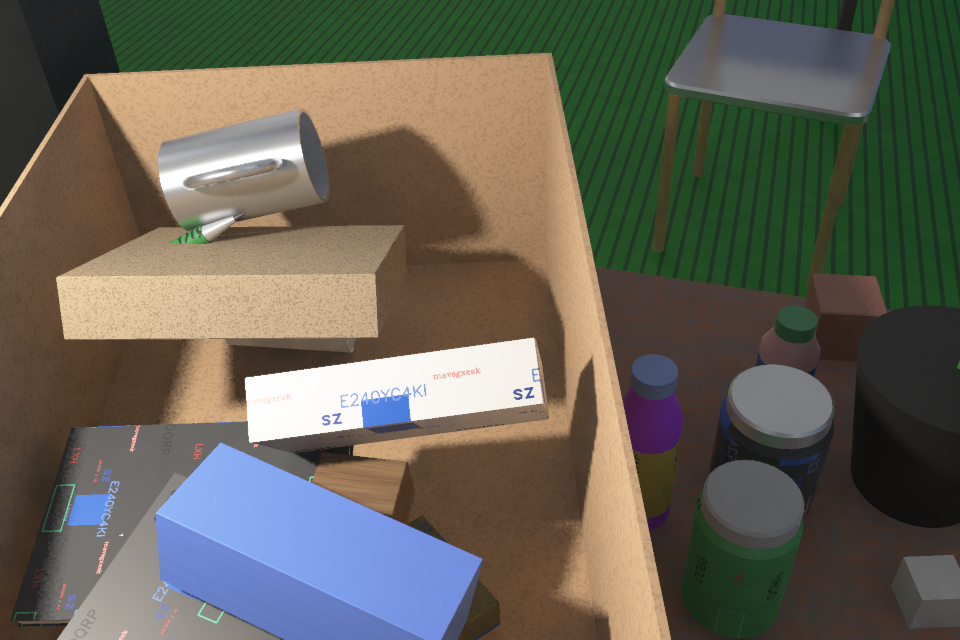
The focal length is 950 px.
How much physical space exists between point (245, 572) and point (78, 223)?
0.402 m

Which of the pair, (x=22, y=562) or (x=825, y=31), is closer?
(x=22, y=562)

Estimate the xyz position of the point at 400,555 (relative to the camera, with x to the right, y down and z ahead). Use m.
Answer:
(-0.043, 0.126, 0.509)

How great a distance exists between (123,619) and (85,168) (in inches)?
16.23

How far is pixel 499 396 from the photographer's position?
551 mm

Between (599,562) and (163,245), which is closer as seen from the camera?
(599,562)

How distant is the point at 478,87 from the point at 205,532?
477 millimetres

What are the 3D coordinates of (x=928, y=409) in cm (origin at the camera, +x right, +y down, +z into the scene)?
(29.3, 5.8, 62.1)

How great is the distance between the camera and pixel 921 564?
2.070 ft

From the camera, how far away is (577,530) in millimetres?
698

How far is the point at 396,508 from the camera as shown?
572mm

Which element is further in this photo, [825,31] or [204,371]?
[825,31]

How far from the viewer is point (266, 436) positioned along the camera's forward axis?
1.838 feet

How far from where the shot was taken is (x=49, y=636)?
0.647 meters

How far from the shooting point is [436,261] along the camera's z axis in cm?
94.9

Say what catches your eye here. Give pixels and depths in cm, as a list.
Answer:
- bottle (654, 431): 63.3 cm
- jar (777, 424): 63.7 cm

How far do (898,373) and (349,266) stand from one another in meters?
0.380

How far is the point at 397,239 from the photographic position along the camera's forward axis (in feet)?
2.449
